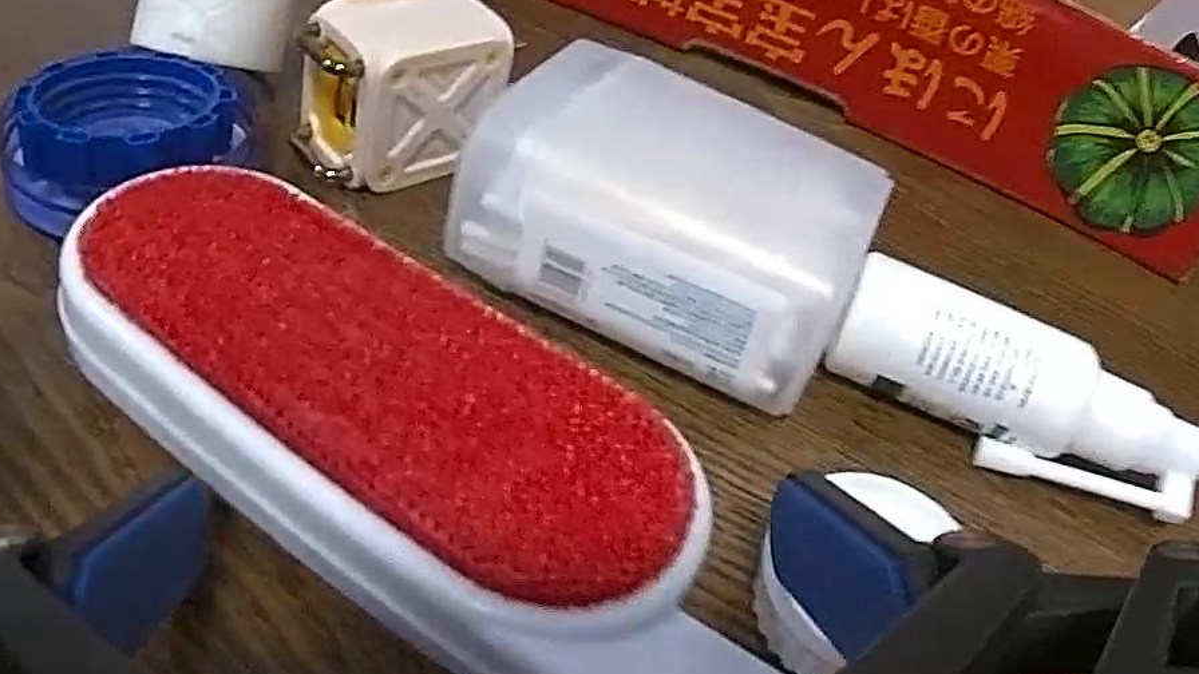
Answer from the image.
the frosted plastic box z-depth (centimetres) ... 19.5
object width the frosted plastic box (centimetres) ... 8.2
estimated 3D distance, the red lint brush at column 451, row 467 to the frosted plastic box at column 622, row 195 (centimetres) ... 7.2
